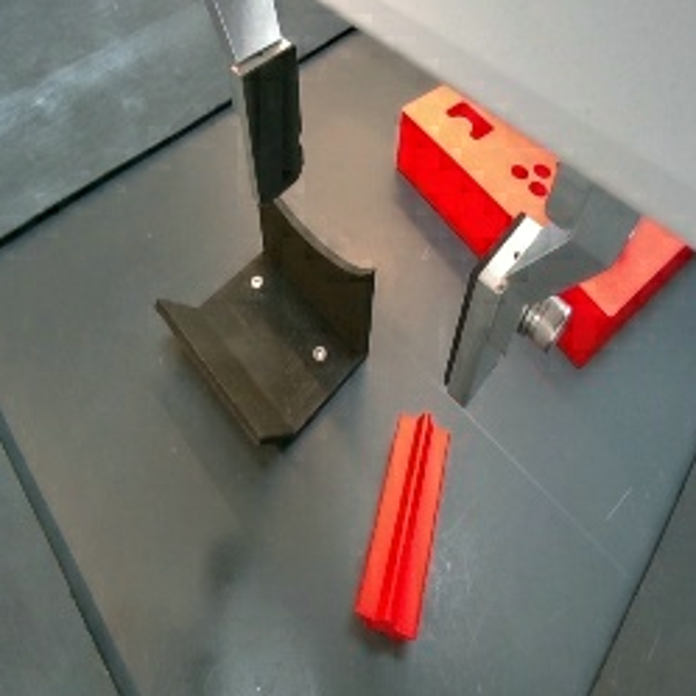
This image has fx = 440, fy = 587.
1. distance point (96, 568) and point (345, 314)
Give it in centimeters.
My estimate is 20.6 centimeters.
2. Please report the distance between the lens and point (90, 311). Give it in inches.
Close to 13.9 inches.
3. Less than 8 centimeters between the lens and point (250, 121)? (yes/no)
no
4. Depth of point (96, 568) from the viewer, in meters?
Looks like 0.267 meters.
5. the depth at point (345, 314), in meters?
Its depth is about 0.326 meters.
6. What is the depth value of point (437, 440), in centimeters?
Close to 28.8 centimeters.
